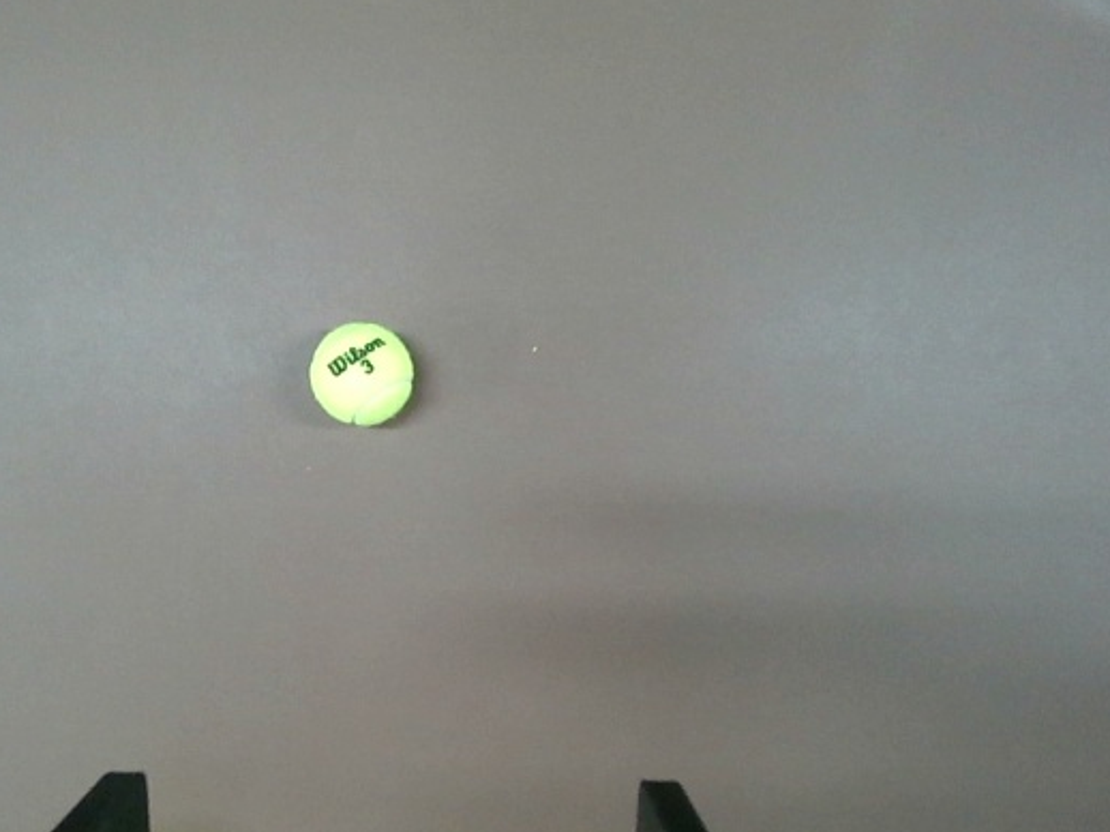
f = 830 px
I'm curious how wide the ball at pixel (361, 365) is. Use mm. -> I'd estimate 68 millimetres.
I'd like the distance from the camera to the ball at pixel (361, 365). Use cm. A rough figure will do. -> That's 53 centimetres.
